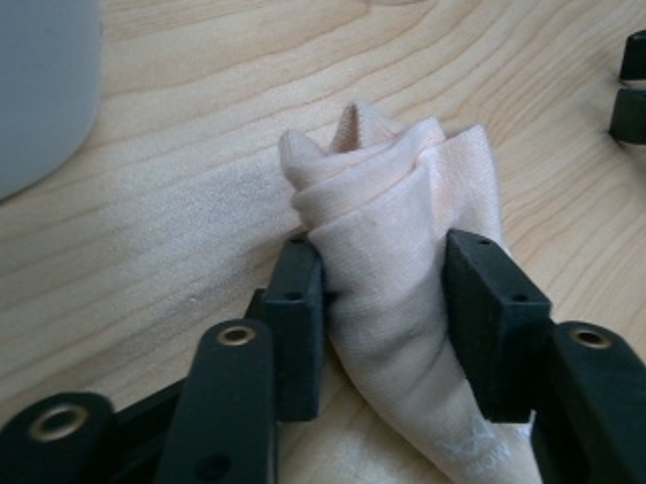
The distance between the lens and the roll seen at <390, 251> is 86 mm.
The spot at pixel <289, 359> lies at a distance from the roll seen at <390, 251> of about 29 mm.
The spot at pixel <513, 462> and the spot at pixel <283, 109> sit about 111 mm from each other.
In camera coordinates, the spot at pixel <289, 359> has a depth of 74 mm.
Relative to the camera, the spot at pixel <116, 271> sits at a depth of 100 mm.
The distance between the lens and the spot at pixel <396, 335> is 87 mm.
